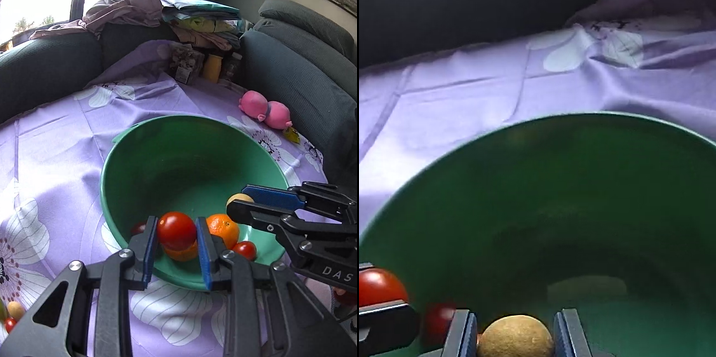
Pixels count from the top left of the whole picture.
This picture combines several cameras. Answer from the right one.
1. Which of the brown round fruit at (516,355) and pixel (706,105) is at the greater distance from the camera?
Pixel (706,105).
2. Guess how far pixel (464,85) is from the lens. I need it in cm.
44.5 centimetres.
3. How much distance lies between pixel (706,105) and the brown round fruit at (516,355), point to point (cm)?
29.4 centimetres.
